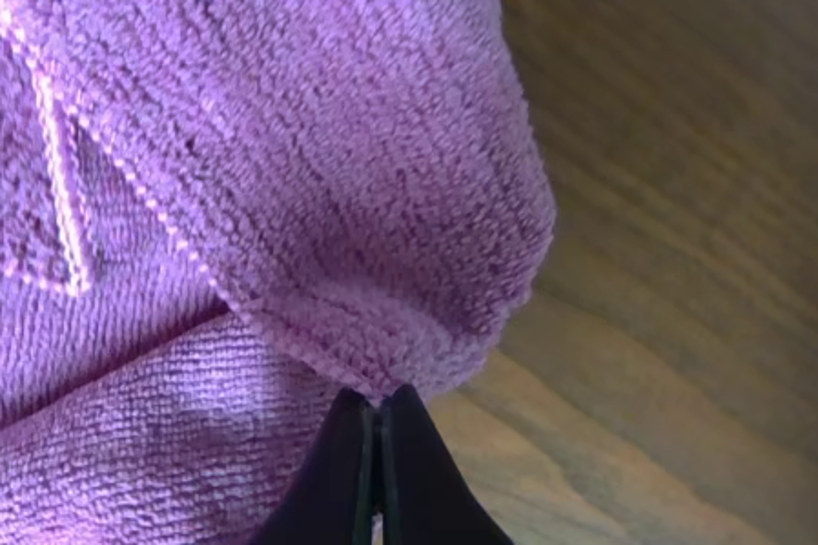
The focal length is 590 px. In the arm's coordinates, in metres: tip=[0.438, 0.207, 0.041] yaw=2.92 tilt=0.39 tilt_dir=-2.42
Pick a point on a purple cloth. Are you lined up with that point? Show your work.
Purple cloth: at (173, 197)
Where the gripper would land: (321, 338)
Offset right in the image ≈ -0.031 m
Offset up in the image ≈ 0.036 m
Image right, in the arm's axes = (cos(yaw), sin(yaw)) = (cos(2.92), sin(2.92)) = (-0.976, 0.220)
Image up, in the arm's axes = (-sin(yaw), cos(yaw)) = (-0.220, -0.976)
Move = offset right × image right + offset up × image up = -0.031 × (-0.976, 0.220) + 0.036 × (-0.220, -0.976) = (0.022, -0.042) m
New position = tip + move = (0.438, 0.207) + (0.022, -0.042) = (0.460, 0.165) m
Distance to move = √(0.022² + (-0.042)²) = 0.047 m
Lined up (within 0.02 m)? 0.047 ≥ 0.02, so no
